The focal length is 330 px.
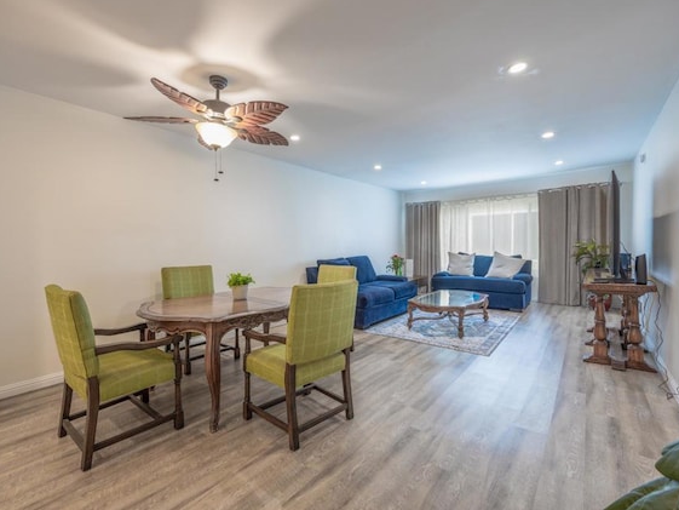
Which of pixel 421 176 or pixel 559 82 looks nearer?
pixel 559 82

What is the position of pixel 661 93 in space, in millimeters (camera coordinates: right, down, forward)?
(2762, -1386, 2958)

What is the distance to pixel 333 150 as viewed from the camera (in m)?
4.49

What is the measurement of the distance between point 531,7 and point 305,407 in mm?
2877

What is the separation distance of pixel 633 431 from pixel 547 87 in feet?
8.46

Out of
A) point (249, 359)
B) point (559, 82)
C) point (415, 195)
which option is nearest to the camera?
point (249, 359)

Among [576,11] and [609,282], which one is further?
[609,282]

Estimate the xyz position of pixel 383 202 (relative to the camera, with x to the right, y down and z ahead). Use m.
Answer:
(0.98, -1.20, 7.61)

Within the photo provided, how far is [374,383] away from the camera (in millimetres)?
2891

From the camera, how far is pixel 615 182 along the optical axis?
3.47 m

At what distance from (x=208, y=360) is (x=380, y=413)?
1.27 meters

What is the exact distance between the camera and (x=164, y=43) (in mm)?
2026

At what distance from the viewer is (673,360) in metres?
2.80

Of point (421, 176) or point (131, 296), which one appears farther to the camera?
point (421, 176)

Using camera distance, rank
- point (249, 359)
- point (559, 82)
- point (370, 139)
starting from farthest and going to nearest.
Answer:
point (370, 139)
point (559, 82)
point (249, 359)

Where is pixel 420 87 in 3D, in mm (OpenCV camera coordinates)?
(658, -1372, 2725)

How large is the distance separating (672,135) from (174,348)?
432 centimetres

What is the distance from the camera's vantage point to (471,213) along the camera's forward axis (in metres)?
7.38

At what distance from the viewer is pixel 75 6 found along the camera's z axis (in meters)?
1.70

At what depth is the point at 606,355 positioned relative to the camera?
11.1 feet

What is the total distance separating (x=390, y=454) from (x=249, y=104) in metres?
2.36

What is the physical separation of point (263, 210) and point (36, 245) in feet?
8.34

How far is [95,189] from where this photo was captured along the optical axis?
3.03 meters
